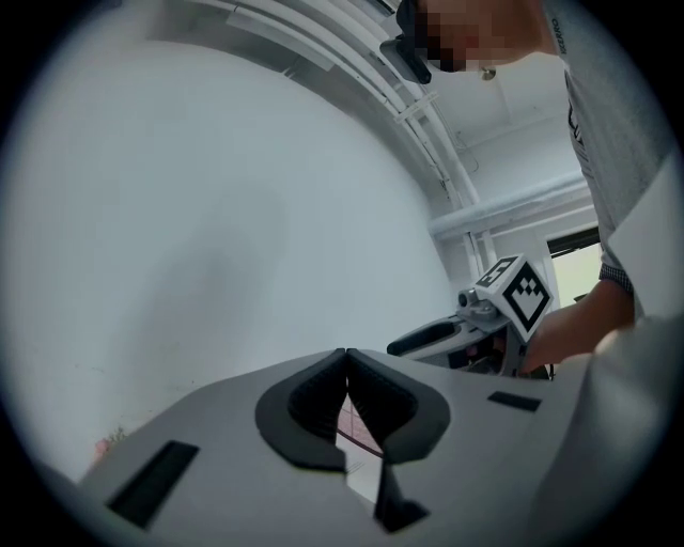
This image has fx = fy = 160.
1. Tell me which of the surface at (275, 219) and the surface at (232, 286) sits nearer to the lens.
The surface at (232, 286)
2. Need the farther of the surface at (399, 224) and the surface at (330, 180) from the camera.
The surface at (399, 224)
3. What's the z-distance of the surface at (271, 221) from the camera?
44.6 centimetres
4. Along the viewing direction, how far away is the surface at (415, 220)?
125.3 centimetres
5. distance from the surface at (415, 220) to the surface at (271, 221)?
117.8 centimetres
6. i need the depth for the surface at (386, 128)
146.9 centimetres
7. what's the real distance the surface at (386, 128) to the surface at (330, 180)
157.1 centimetres
